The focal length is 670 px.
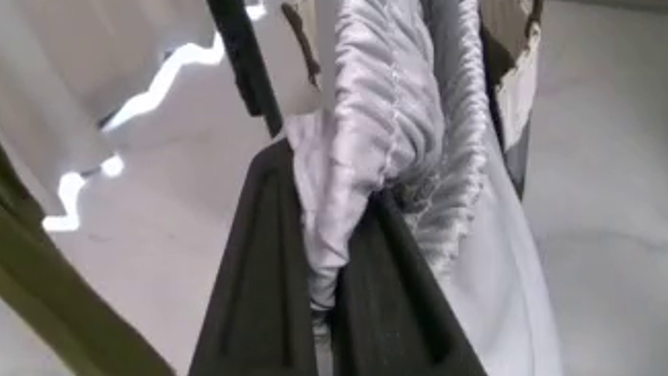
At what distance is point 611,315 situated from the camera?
1.14 metres

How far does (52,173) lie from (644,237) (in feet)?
3.96

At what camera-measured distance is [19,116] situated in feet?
4.46

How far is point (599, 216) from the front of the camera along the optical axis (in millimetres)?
1263

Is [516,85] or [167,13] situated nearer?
[516,85]

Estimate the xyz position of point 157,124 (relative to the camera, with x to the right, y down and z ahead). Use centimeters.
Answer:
(-43.9, -15.8, 162.3)

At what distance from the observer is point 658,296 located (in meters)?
1.15

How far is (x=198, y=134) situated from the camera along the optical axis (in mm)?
1567

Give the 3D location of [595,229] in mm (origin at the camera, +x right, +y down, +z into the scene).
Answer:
(457, 73, 1250)

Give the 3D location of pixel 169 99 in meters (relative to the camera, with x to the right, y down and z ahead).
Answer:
(-0.420, -0.225, 1.671)

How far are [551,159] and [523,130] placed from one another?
1.106 feet

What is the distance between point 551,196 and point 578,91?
0.28m

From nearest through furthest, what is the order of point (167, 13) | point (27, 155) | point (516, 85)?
1. point (516, 85)
2. point (27, 155)
3. point (167, 13)

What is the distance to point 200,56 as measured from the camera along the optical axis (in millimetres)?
1752

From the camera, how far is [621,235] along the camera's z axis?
1.23 m

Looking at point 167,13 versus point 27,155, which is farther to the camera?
point 167,13

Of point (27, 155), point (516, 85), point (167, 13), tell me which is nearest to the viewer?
point (516, 85)

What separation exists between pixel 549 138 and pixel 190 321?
79.6 centimetres

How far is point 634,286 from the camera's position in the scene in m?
1.17

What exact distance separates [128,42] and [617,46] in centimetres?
110.9

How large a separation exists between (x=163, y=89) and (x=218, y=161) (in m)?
0.33

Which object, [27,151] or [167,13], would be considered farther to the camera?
[167,13]

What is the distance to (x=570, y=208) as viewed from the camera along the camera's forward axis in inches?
50.54
